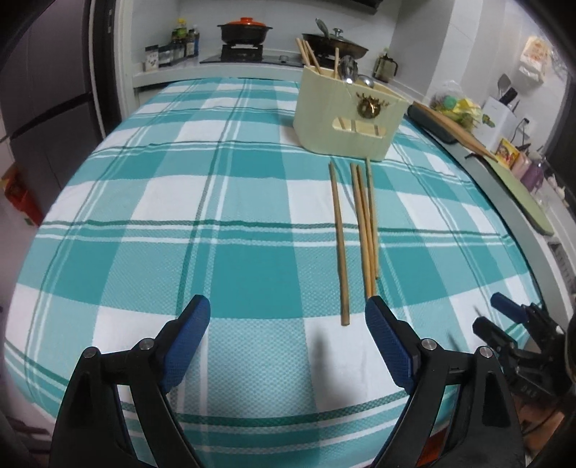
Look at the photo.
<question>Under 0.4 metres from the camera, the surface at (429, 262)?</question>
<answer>yes</answer>
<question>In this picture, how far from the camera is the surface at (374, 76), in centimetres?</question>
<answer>approx. 100.2 centimetres</answer>
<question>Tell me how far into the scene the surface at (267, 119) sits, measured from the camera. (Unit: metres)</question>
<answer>approx. 0.390 metres</answer>
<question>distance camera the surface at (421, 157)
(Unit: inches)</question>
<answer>approx. 16.5 inches</answer>
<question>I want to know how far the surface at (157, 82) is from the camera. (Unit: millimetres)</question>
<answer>approx. 552 millimetres</answer>
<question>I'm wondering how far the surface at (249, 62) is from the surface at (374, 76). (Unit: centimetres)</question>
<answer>approx. 83.0 centimetres</answer>
